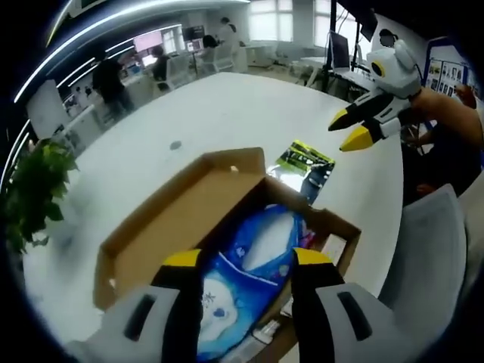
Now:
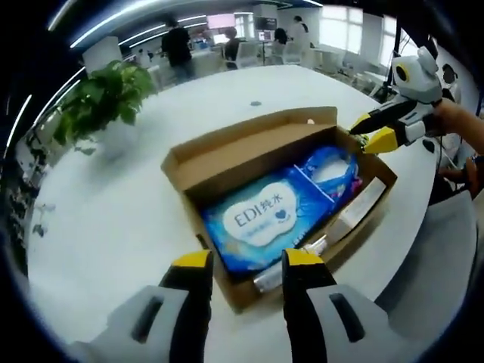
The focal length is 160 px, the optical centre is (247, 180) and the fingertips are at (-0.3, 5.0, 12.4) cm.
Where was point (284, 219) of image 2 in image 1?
[224, 317]
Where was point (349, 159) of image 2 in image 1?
[291, 221]
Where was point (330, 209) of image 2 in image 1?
[274, 292]
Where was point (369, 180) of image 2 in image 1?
[324, 236]
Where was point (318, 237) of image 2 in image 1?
[268, 319]
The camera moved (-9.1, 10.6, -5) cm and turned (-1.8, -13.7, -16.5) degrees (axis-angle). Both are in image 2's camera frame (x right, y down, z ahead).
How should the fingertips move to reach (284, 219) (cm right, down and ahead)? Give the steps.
In image 1: (224, 317)
Lens distortion: too large to triangulate
Depth by eye ≈ 21.1 cm
Right of the camera ≈ 5.1 cm
Down from the camera ≈ 5.4 cm
From the fingertips = (right, down, depth) − fingertips = (5.1, 5.4, 21.1) − (-0.3, 5.0, 12.4) = (5.4, 0.4, 8.7) cm
Would closing now pinch that exact spot? no
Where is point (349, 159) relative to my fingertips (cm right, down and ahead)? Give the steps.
In image 1: (291, 221)
Lens distortion: significant, but it mostly cancels in the depth
Without the rotation = (291, 221) rotated by (1.8, 13.7, 16.5) degrees = (320, 237)
Shift in y = 237 − 159 = 78 px
Pixels from centre = 237 − 180 = 57 px
Depth = (focal length × move down − pixels from centre × move ahead) ÷ shift = (160 × 10.6 − 57 × (-5)) ÷ 78 = (1696 − (-285)) ÷ 78 = 1981 ÷ 78 = 25.4 cm
Right of the camera ≈ 18.9 cm
Down from the camera ≈ -3.8 cm
From the fingertips = (right, down, depth) − fingertips = (18.9, -3.8, 25.4) − (-0.3, 5.0, 12.4) = (19.2, -8.8, 13.0) cm
Would closing now pinch that exact spot? no
